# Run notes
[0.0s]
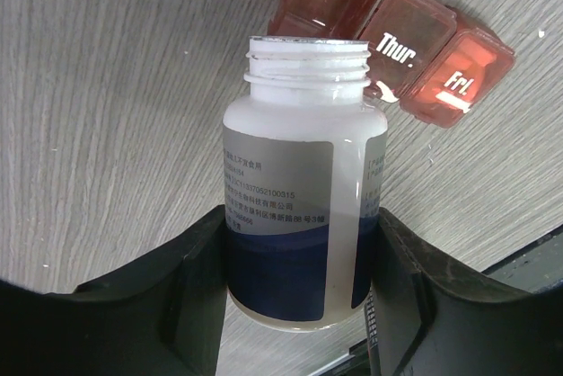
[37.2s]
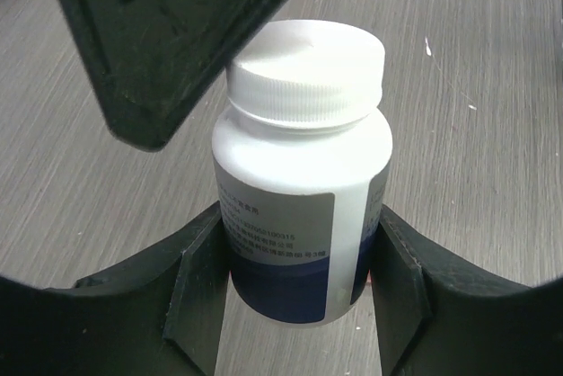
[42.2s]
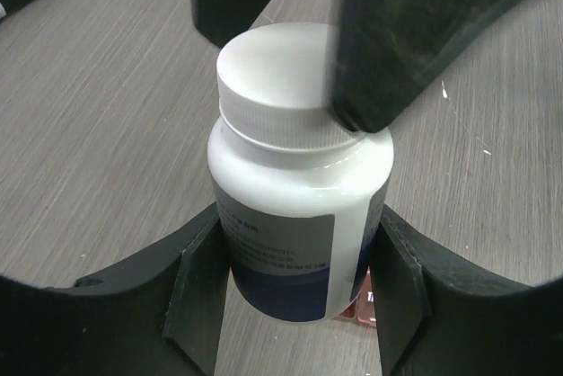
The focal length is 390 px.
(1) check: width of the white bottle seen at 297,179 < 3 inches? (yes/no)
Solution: yes
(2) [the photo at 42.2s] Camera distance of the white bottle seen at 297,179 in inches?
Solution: 3.5 inches
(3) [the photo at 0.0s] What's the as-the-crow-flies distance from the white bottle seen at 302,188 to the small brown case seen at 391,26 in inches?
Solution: 2.6 inches
